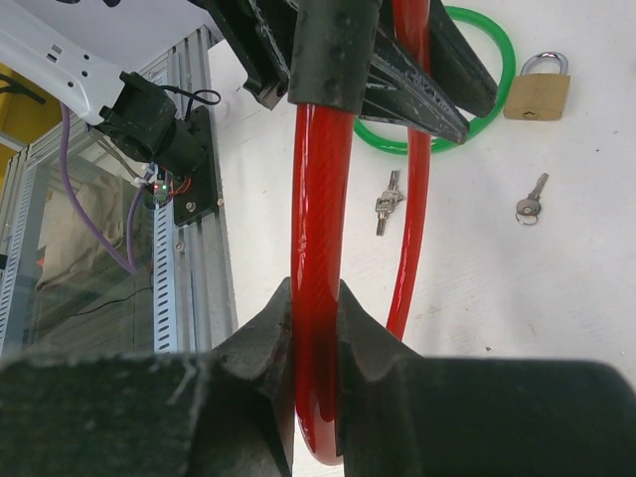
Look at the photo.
pixel (541, 368) camera depth:
0.03 m
range to pixel (275, 247):
0.44 m
depth at pixel (333, 398):
0.11 m
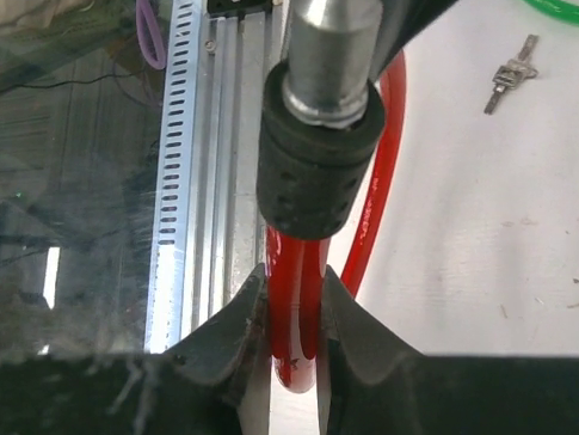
pixel (128, 244) camera depth:
0.46 m
range to pixel (271, 276):
0.10 m
depth at pixel (245, 32):
0.46 m
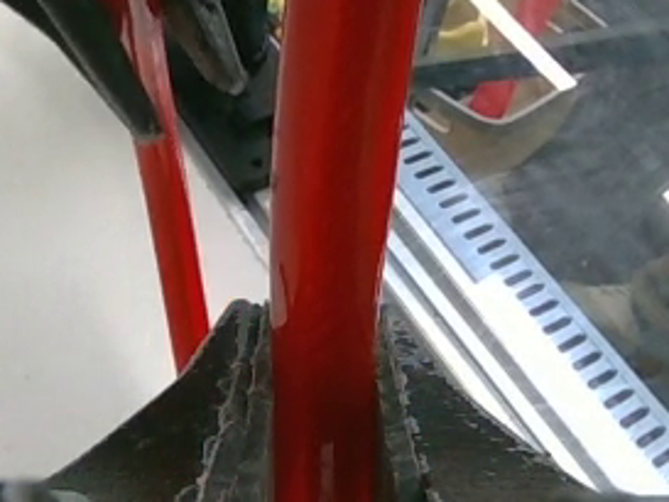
pixel (408, 155) camera depth:
0.52 m
range to pixel (623, 290):
0.49 m
depth at pixel (633, 442):
0.44 m
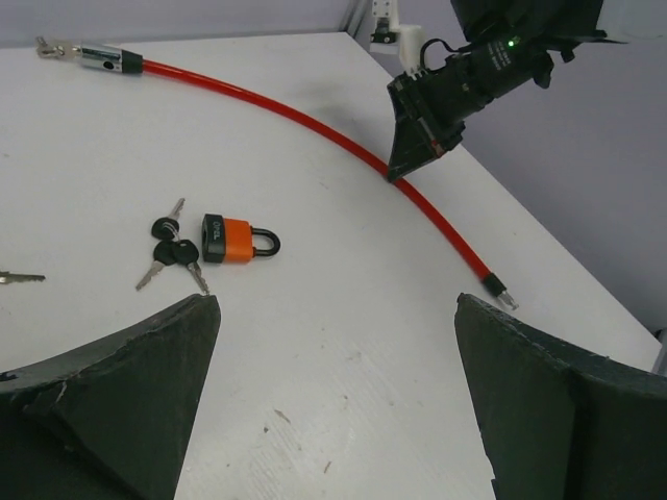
pixel (88, 331) camera depth:
0.30 m
range to pixel (632, 215):
0.56 m
depth at pixel (621, 380):
0.07 m
